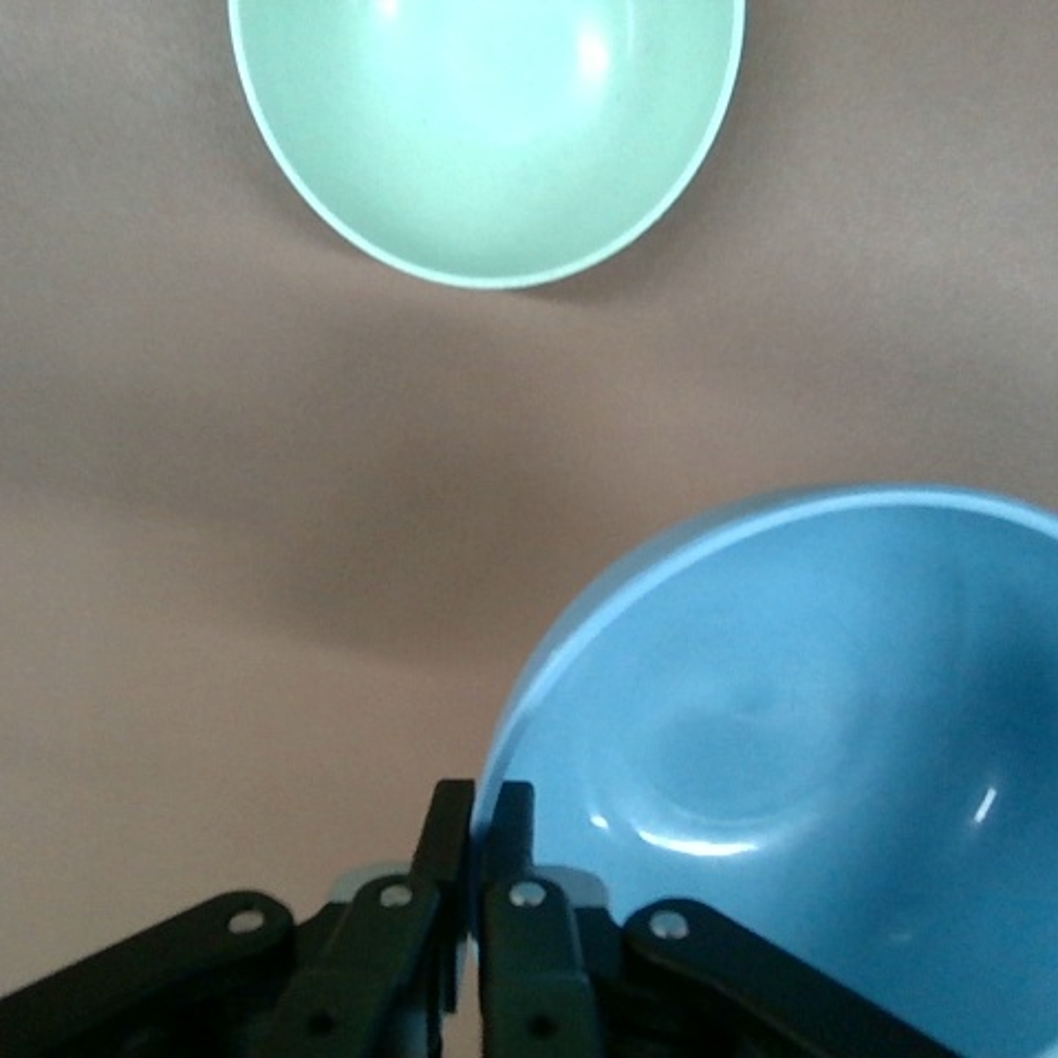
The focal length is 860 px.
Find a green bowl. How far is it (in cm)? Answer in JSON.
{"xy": [481, 142], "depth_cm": 27.3}
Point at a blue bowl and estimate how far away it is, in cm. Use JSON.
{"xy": [889, 721], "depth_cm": 18.7}
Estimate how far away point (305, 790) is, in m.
0.38
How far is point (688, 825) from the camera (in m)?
0.20
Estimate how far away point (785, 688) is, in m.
0.19
